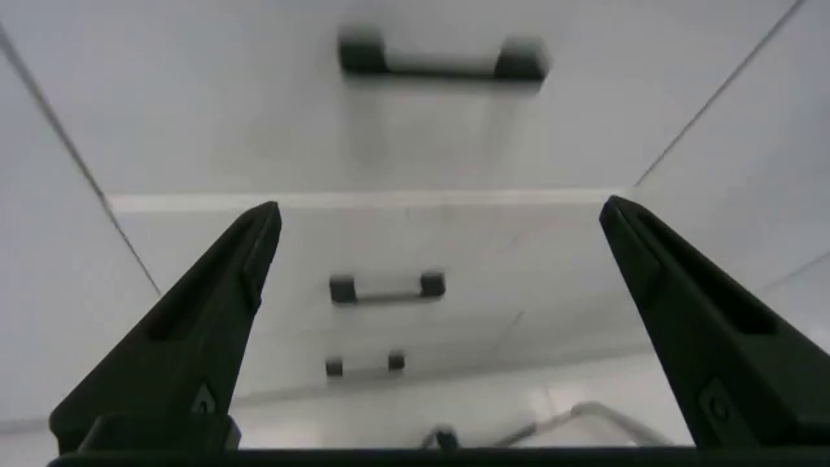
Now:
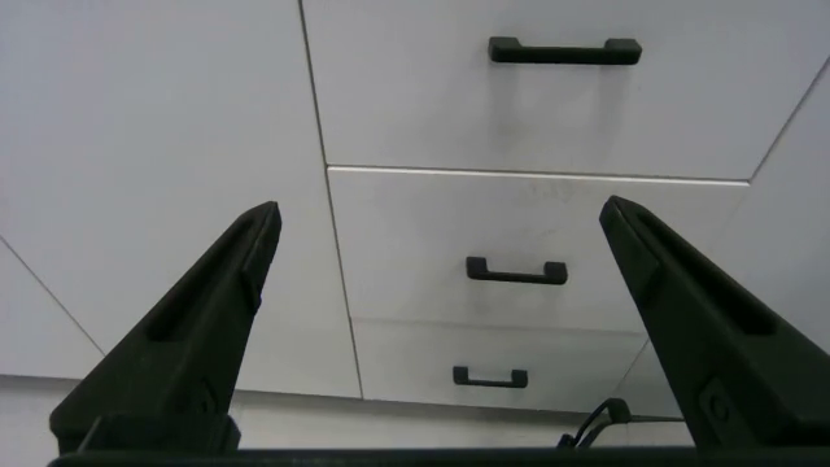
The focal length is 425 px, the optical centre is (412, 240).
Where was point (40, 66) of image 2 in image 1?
out of view
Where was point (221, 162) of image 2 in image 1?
out of view
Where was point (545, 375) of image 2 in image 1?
[421, 357]
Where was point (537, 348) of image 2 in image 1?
[413, 338]
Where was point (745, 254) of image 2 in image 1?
hidden
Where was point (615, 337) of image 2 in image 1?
[488, 322]
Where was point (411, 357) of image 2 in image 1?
[277, 361]
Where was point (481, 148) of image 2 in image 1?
[340, 171]
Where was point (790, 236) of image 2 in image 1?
hidden
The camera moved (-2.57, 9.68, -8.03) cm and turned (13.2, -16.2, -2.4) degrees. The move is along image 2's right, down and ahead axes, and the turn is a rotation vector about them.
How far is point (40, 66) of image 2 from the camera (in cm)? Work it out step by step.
In image 1: out of view, so can't triangulate
Depth by eye ≈ 32.8 cm
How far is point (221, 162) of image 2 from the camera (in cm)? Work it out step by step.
In image 1: out of view, so can't triangulate
Depth by eye ≈ 37.7 cm
